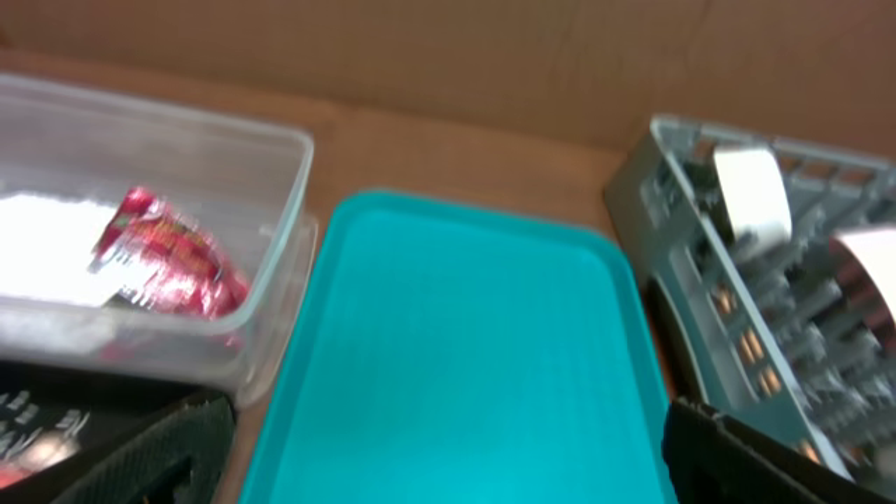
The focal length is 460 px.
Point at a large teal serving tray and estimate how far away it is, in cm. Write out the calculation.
Position in the image: (471, 392)
Edges: (289, 348), (651, 348)
Span in the image = 651 − 289 = 362 px
Physical span ≈ 30.2 cm
Distance = focal length × physical span / span in the image = 460 × 30.2 / 362 = 38.4 cm
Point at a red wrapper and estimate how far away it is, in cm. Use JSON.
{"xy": [182, 279], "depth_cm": 32.6}
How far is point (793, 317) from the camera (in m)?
0.434
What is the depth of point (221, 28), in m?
0.520
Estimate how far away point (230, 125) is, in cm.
34.8
